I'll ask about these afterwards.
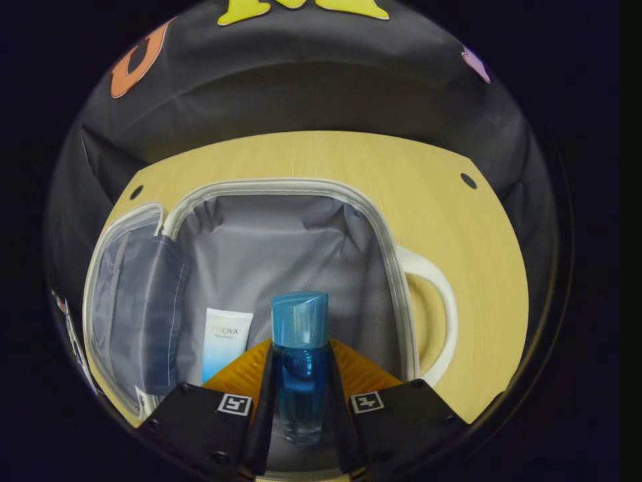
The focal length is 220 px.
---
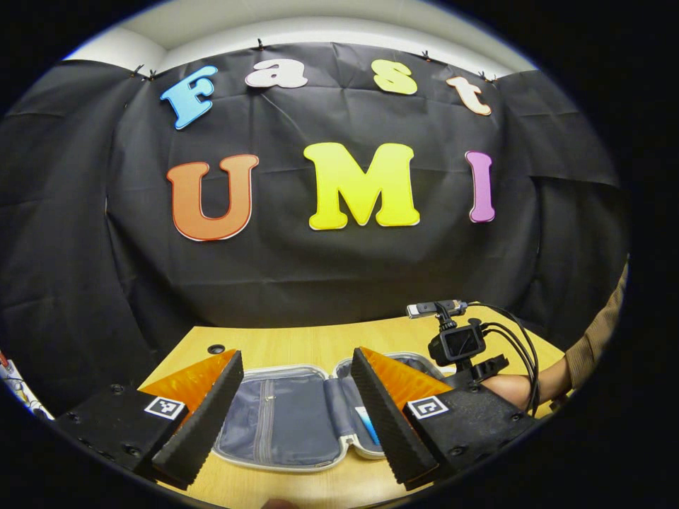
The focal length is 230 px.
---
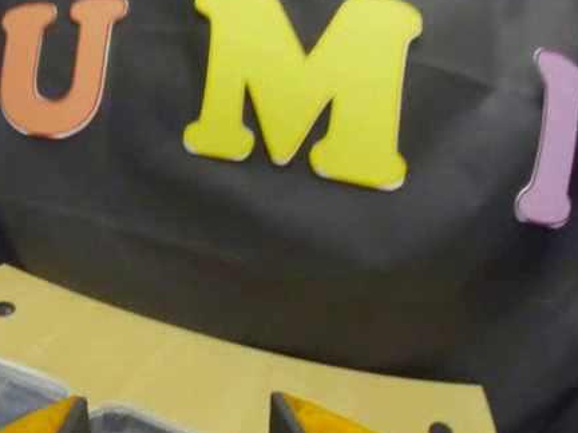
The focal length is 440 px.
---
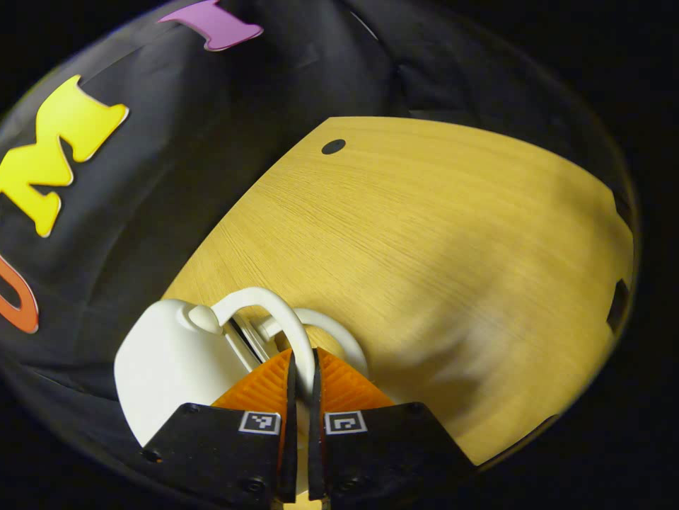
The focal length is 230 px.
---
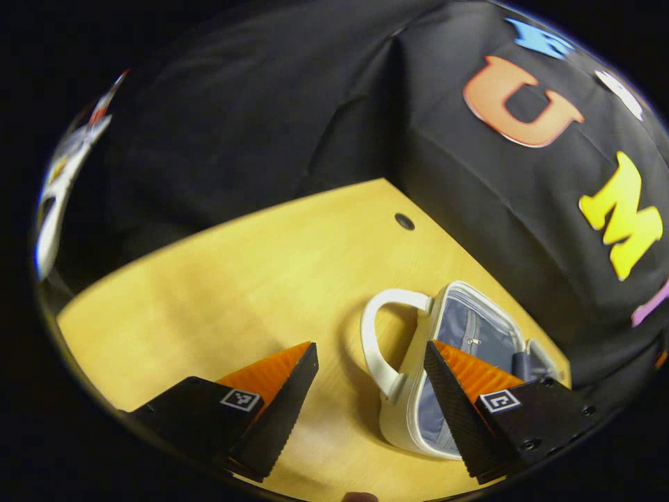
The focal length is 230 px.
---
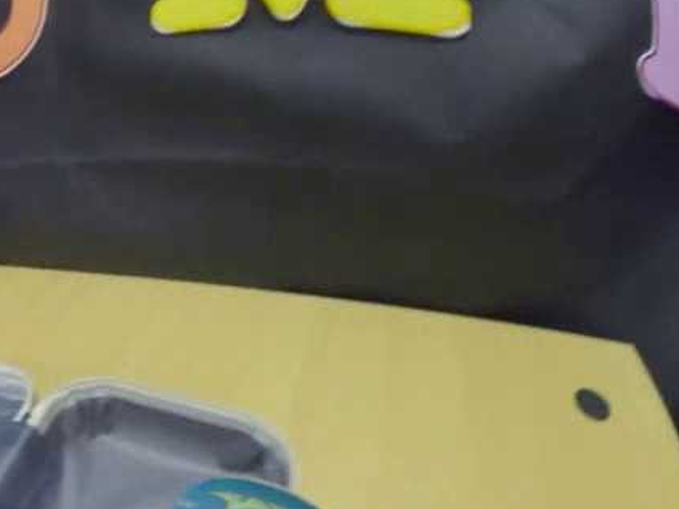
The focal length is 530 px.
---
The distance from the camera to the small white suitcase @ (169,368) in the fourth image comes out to 4.2 inches.
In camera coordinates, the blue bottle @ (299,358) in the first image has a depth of 4.1 inches.
